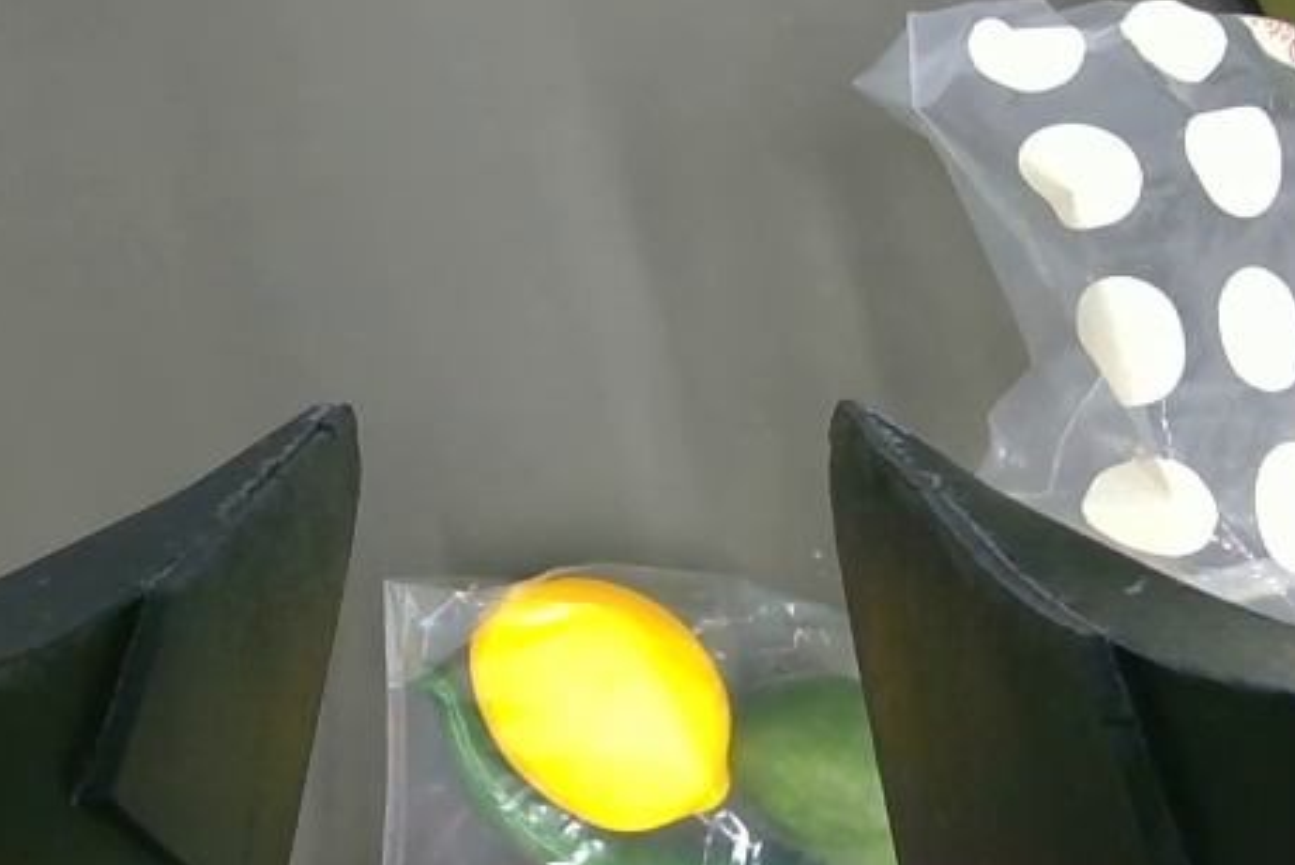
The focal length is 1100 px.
<question>The dotted bag at (1223, 232) doesn't move. Which way, right or left, does the lemon need to travel in the image to reach it?
A. left
B. right</question>
<answer>B.</answer>
<question>Hey, quick question: would the lemon be narrow enough for the gripper if the fingers open to 5 cm?
A. Yes
B. No</question>
<answer>B.</answer>
<question>In the image, should the lemon move up or down to reach the dotted bag at (1223, 232)?
A. up
B. down</question>
<answer>A.</answer>
